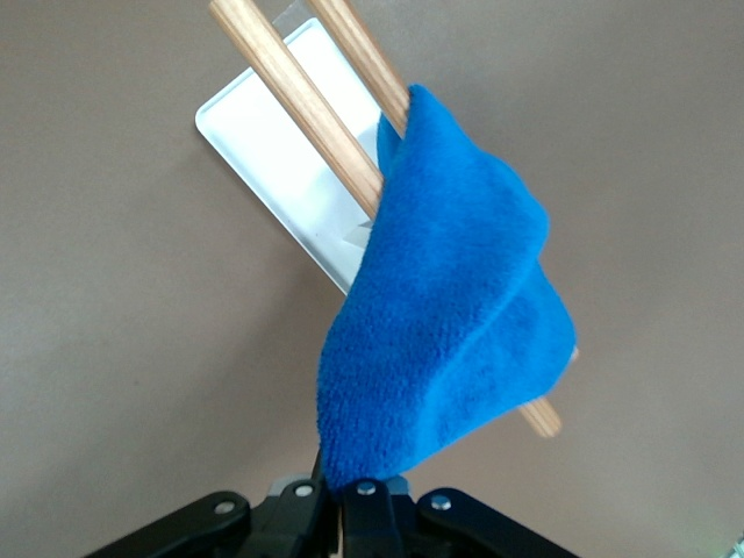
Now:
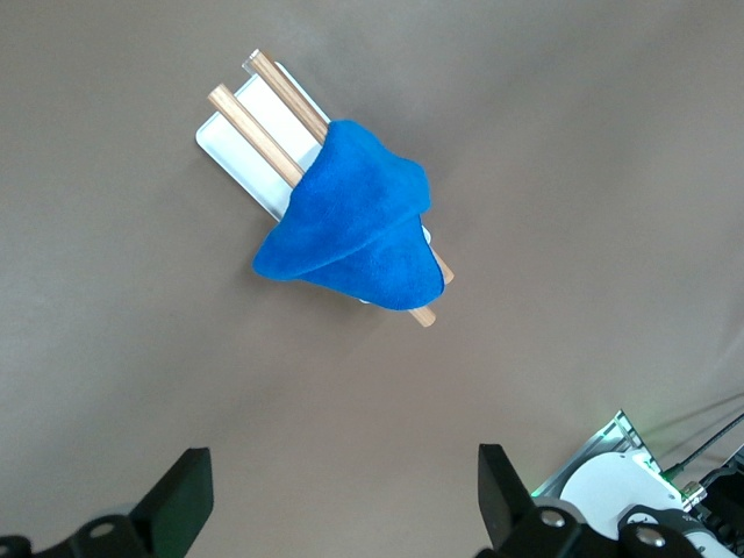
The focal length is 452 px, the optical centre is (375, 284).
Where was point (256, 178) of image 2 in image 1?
[280, 187]
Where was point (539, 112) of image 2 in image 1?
[671, 123]
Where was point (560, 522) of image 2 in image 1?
on the gripper
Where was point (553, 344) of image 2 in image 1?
[667, 440]
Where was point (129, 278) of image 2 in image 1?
[77, 325]
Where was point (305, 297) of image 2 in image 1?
hidden
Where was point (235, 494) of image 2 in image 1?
out of view
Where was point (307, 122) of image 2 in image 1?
[380, 88]
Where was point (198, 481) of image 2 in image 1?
on the gripper
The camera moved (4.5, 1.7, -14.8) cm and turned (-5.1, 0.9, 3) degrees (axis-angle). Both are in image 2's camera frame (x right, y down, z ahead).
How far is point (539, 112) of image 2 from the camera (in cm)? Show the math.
In image 1: (671, 123)
Lens distortion: small
With the camera's turn undone = (671, 123) rotated by (5.1, -0.9, -3) degrees = (662, 62)
Parallax in x = 662 − 539 = 123 px
Pixels from centre = 662 − 375 = 287 px
Depth = (focal length × move right − pixels from centre × move ahead) / parallax = (452 × 4.5 − 287 × (-14.8)) / 123 = (2034 − (-4247.6)) / 123 = 6281.6 / 123 = 51.1 cm
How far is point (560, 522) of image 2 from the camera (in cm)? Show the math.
In image 1: it moves with the camera, so can't triangulate
Estimated depth ≈ 10.1 cm
